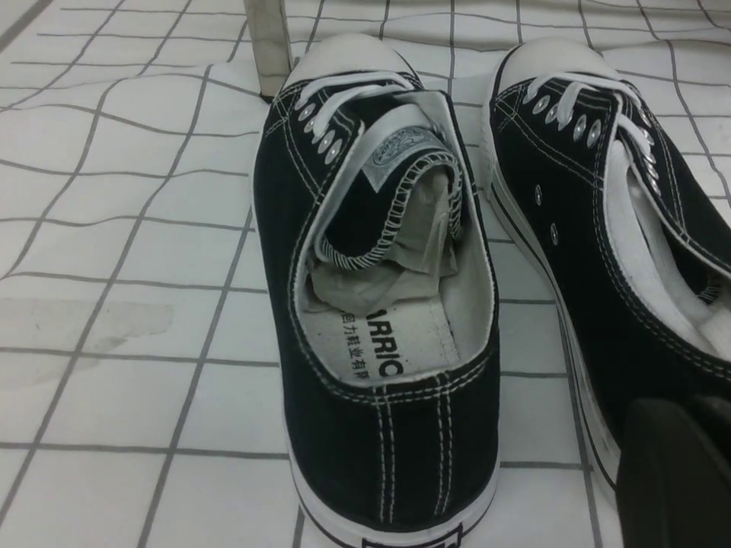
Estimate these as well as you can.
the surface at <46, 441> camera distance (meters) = 0.25
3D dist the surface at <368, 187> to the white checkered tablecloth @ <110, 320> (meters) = 0.13
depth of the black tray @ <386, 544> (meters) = Not in this picture.
